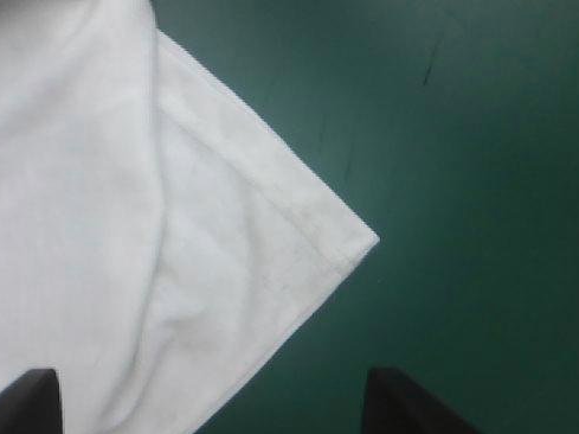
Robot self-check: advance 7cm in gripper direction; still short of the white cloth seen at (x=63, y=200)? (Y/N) Y
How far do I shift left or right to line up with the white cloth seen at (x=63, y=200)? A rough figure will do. left by 6cm
